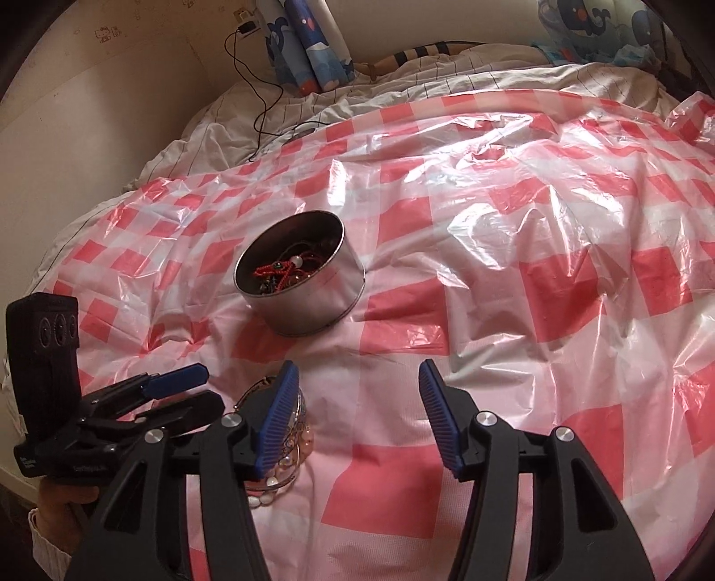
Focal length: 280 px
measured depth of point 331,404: 6.4 inches
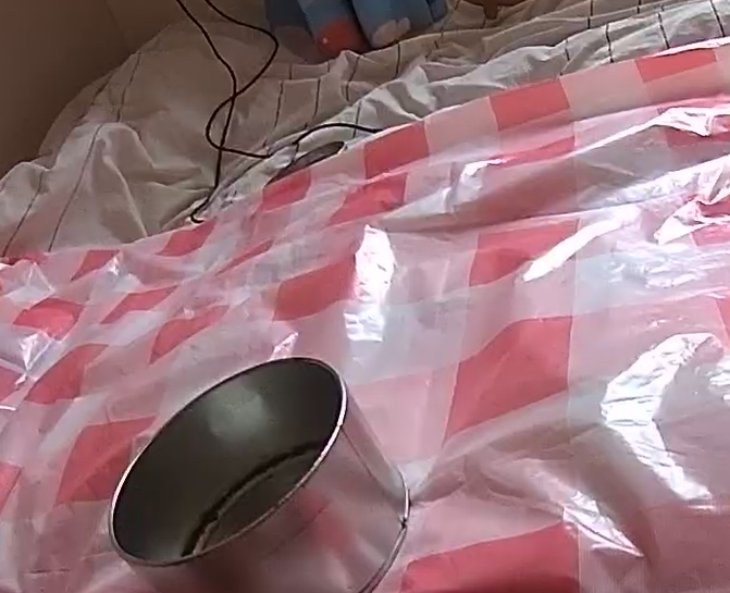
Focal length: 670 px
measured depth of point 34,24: 39.9 inches
